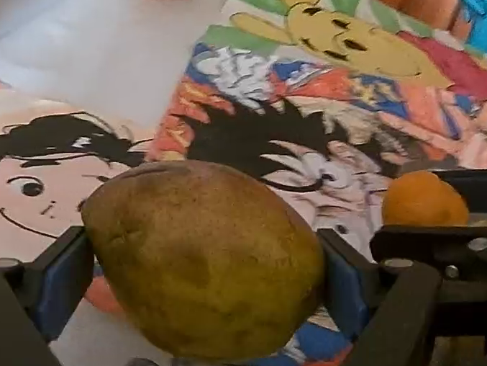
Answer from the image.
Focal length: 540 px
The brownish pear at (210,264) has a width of 59 mm.
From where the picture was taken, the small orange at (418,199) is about 191 mm away.
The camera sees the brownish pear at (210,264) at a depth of 114 mm.
